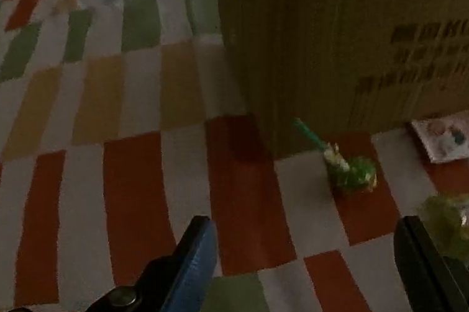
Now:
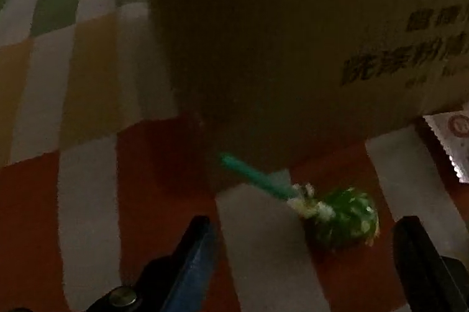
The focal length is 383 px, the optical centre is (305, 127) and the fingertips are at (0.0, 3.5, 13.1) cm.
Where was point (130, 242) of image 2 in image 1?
[216, 190]
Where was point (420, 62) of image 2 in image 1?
[404, 82]
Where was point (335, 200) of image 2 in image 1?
[350, 160]
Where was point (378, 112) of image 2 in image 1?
[379, 114]
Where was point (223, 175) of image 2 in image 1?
[279, 150]
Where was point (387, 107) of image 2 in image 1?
[385, 110]
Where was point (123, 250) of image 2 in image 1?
[211, 197]
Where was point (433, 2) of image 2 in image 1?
[409, 46]
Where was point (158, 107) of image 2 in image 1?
[232, 106]
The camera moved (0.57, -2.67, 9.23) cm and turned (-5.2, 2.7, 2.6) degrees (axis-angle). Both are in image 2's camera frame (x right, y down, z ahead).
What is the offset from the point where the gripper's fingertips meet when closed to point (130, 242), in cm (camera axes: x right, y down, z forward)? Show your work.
Match in image 1: (216, 190)
Lens distortion: too large to triangulate
Depth by eye ≈ 13.7 cm
Right of the camera ≈ -7.0 cm
Down from the camera ≈ 4.6 cm
Offset = (right, down, depth) - fingertips = (-7.0, 4.6, 13.7) - (0.0, 3.5, 13.1) = (-7.0, 1.1, 0.6) cm
Would the fingertips close on that exact spot? no
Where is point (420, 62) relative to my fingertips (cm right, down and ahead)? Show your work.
Match in image 1: (404, 82)
Lens distortion: small
Corrected for the turn = (404, 82) rotated by (5.2, -2.7, -2.6) degrees = (383, 43)
Parallax in x = 383 - 420 = -37 px
Pixels from centre = 383 - 305 = 78 px
Depth = (focal length * move right - pixels from centre * move ahead) / parallax = (383 * 0.57 - 78 * 9.23) / (-37) = (218.31 - 719.94) / (-37) = -501.63 / (-37) = 13.6 cm
Right of the camera ≈ 4.3 cm
Down from the camera ≈ -2.4 cm
Offset = (right, down, depth) - fingertips = (4.3, -2.4, 13.6) - (0.0, 3.5, 13.1) = (4.3, -5.9, 0.5) cm
Would the fingertips close on that exact spot? no
